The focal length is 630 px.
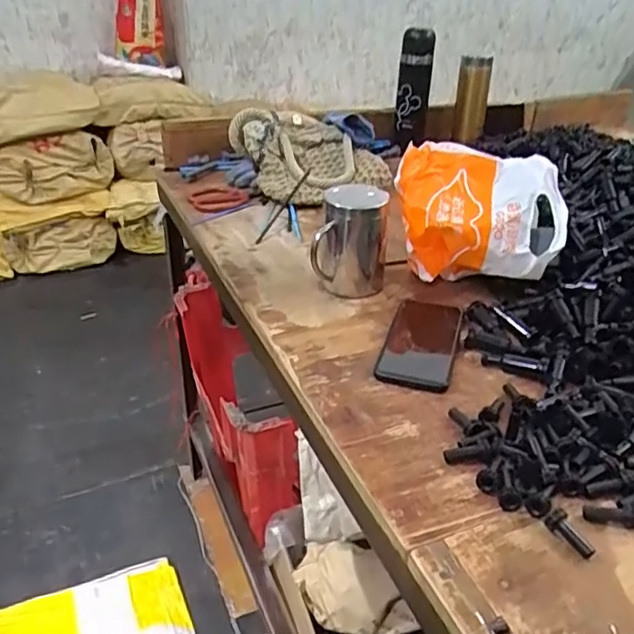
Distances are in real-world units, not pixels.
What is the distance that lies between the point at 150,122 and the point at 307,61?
74.9 centimetres

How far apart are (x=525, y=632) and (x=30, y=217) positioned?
212.7 centimetres

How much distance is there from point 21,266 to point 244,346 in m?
1.275

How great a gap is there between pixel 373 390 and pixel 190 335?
0.620 m

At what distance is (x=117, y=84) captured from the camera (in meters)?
2.243

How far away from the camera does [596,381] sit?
0.592m

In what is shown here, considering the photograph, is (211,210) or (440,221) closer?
(440,221)

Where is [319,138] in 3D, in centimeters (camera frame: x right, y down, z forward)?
(0.4, -32.1, 112.6)

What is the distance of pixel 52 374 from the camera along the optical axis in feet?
5.629

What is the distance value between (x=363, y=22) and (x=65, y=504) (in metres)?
2.117

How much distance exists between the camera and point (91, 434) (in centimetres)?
158.7

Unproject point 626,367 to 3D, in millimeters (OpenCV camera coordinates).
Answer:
(300, 49, 607)

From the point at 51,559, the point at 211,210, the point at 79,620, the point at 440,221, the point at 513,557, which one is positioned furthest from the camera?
the point at 51,559

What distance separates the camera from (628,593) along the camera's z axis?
0.422 meters

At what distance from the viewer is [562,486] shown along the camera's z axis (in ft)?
1.615

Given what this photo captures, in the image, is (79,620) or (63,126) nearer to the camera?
(79,620)

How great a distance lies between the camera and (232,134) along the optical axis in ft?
3.543

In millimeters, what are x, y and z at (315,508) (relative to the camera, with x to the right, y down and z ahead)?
(-2, 262, 856)

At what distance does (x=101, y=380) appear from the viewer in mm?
1710

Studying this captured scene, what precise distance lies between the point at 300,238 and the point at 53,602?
0.850 metres

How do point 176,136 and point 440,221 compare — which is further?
point 176,136

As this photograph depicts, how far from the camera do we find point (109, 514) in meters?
1.376

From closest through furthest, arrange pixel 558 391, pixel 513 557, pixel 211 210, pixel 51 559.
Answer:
pixel 513 557 < pixel 558 391 < pixel 211 210 < pixel 51 559
